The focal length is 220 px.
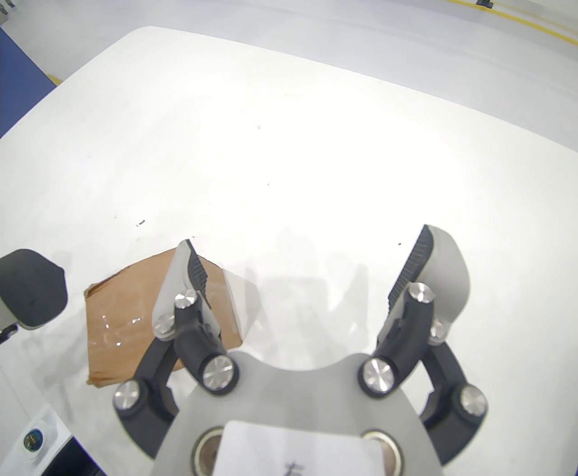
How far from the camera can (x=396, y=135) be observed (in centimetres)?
30.4

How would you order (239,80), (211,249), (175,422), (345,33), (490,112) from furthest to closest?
(345,33)
(490,112)
(239,80)
(211,249)
(175,422)

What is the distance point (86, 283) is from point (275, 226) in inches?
9.45

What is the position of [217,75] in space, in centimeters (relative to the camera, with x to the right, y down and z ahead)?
(-14.7, -28.5, 38.8)

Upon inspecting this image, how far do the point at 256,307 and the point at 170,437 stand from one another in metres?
0.178

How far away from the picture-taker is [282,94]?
35.3 cm

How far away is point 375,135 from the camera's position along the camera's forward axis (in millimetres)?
306

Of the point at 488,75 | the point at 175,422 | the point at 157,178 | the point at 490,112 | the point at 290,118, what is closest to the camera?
the point at 175,422

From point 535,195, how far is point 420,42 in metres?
1.896

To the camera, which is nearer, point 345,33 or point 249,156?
point 249,156

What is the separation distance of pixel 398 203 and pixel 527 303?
0.531 ft

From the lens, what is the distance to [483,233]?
0.239m

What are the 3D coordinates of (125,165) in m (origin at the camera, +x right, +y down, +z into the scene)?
(-0.259, -0.094, 0.310)

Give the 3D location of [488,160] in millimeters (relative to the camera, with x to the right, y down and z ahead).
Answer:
(254, -89, 279)

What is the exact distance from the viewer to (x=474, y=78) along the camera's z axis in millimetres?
1306

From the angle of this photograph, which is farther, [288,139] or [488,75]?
[488,75]

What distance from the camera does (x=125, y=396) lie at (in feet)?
0.202

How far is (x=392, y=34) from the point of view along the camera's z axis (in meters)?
1.557

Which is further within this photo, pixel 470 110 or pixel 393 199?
pixel 470 110

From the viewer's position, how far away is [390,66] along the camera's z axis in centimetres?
139.2

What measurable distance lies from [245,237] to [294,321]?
10.8 centimetres

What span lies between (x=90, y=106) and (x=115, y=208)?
279mm

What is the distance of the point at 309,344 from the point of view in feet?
0.671
